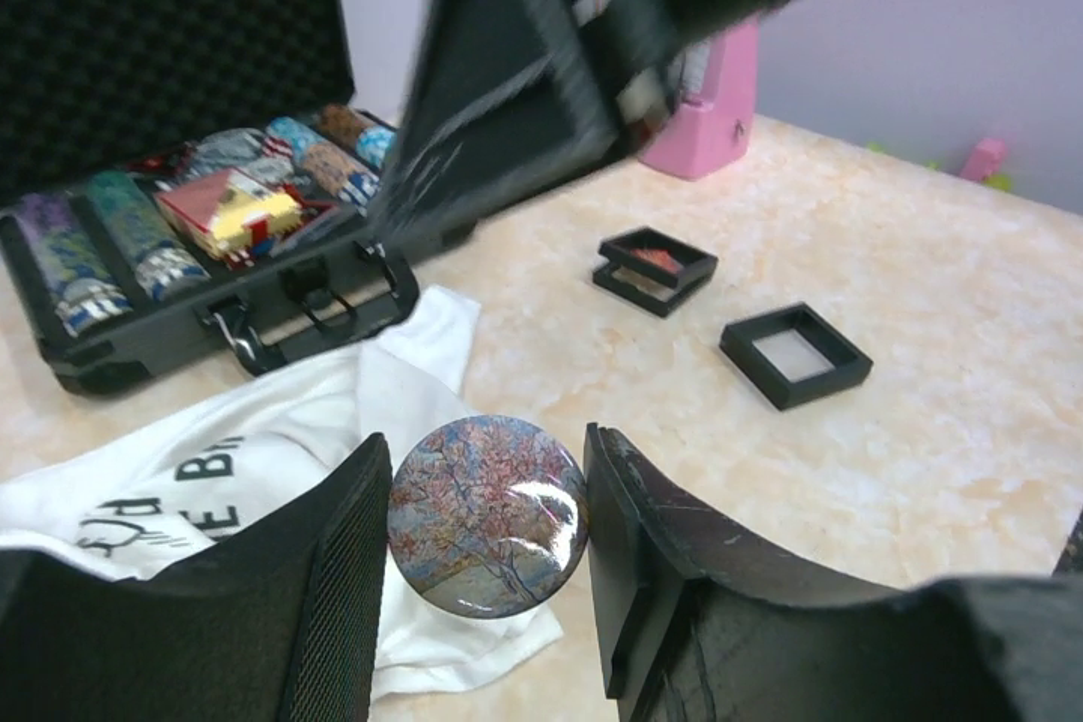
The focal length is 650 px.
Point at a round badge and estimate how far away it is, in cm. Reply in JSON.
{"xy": [489, 515], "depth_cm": 13.1}
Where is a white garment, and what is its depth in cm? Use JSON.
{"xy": [122, 510], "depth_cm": 32.9}
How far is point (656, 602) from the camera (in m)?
0.085
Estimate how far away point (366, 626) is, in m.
0.107
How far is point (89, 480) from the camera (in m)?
0.370
